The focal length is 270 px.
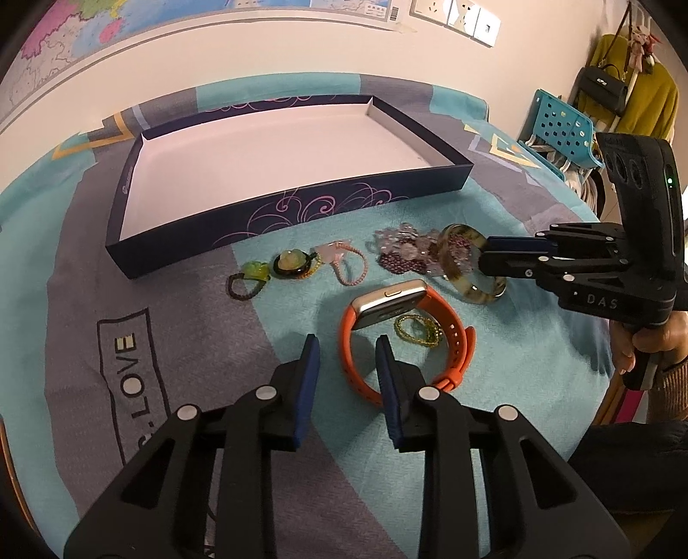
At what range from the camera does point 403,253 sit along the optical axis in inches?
6.87

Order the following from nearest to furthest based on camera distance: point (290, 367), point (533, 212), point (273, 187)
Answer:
point (290, 367)
point (273, 187)
point (533, 212)

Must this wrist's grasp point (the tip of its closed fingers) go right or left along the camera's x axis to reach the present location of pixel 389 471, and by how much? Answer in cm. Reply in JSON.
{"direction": "right", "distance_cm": 2.0}

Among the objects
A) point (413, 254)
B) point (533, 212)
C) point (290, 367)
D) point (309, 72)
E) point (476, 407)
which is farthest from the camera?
point (309, 72)

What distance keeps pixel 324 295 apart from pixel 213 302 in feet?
0.21

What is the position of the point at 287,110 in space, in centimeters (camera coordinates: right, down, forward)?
(-7.0, -19.9, 26.5)

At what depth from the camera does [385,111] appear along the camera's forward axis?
11.48 inches

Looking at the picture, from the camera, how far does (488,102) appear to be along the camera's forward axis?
0.51 m

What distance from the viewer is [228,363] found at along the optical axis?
0.383 ft

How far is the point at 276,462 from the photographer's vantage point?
94mm

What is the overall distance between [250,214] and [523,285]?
206mm

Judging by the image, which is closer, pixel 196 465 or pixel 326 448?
pixel 196 465

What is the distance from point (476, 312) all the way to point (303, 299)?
110 millimetres

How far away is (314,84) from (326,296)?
34.8cm

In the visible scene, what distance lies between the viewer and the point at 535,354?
14.3cm

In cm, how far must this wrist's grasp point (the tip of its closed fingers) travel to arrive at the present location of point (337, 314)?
2.0

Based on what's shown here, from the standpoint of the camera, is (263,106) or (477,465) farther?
(263,106)

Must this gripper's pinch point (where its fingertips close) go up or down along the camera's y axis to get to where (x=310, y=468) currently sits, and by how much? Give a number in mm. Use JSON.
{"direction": "down", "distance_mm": 50}

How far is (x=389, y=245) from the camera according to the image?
17.8 centimetres

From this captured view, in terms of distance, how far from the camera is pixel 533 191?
284 mm

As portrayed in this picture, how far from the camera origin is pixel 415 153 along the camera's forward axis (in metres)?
0.27

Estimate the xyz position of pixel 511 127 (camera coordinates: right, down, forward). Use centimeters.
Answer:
(53.0, -48.1, 62.7)

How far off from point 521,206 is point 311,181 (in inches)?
9.29

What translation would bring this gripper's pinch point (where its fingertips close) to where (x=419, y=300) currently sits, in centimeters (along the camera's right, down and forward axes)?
(3.9, -2.2, 0.8)

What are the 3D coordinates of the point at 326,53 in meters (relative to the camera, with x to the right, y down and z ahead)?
(-0.030, -0.345, 0.298)

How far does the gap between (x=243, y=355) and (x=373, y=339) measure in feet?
0.22

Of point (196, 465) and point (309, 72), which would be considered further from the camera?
point (309, 72)
